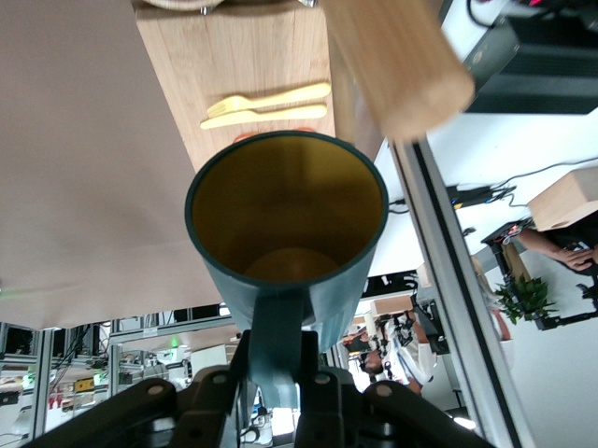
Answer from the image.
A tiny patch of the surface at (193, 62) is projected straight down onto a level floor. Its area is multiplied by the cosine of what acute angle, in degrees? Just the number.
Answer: 1
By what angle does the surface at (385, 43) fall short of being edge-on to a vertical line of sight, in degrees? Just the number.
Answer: 8
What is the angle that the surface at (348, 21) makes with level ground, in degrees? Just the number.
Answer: 83
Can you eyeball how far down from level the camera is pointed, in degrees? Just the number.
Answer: 22
